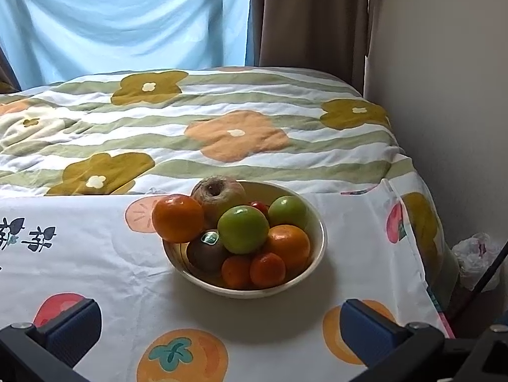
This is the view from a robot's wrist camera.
> Estimate the width of the large orange @ x=178, y=217: is it below 4 cm? True or false?
false
> In the photo, compared with the brownish apple @ x=216, y=193, is the kiwi @ x=206, y=251 down or up?
down
> Hey, the place where the large orange @ x=178, y=217 is: how would the kiwi @ x=206, y=251 have to move to get there, in the camera's left/right, up/down and forward/back?
3.2 cm to the left; 3.9 cm up; 0.1 cm forward
